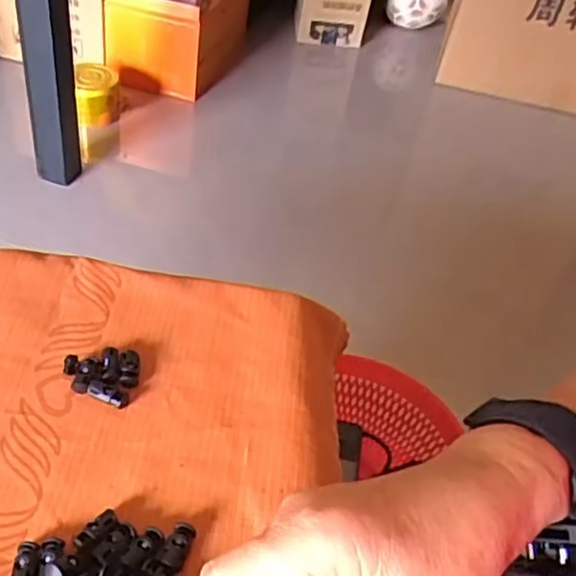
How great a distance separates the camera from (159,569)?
35.0 centimetres

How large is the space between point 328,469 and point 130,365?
5.93 inches

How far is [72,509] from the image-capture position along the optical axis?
37.6 centimetres

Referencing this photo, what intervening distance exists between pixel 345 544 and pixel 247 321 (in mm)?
292

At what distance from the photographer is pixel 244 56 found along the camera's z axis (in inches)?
85.96

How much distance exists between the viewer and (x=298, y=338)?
518 millimetres

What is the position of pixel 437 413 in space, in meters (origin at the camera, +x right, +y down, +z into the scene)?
(0.158, 0.137, 0.749)

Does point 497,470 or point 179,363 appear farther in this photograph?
point 179,363

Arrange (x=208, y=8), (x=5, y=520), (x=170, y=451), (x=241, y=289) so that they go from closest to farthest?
(x=5, y=520) < (x=170, y=451) < (x=241, y=289) < (x=208, y=8)

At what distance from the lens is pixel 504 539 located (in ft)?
0.855

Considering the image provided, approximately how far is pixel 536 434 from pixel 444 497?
66 mm

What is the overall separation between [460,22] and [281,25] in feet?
1.732

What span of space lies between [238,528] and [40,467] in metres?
0.128

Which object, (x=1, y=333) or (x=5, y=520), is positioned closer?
(x=5, y=520)

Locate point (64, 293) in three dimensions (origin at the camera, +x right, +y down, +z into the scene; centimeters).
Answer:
(-17.3, 0.5, 51.0)

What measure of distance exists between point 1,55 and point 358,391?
147.2 cm

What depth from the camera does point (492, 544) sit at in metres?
0.258

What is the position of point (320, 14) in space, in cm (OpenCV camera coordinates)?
(8.6, -83.1, 221.9)

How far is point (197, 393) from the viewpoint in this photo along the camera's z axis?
1.501ft

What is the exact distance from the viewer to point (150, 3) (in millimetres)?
1662

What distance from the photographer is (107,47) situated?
5.569ft

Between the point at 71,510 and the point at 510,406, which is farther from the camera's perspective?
the point at 71,510

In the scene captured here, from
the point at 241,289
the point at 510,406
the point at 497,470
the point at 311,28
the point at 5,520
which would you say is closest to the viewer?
the point at 497,470
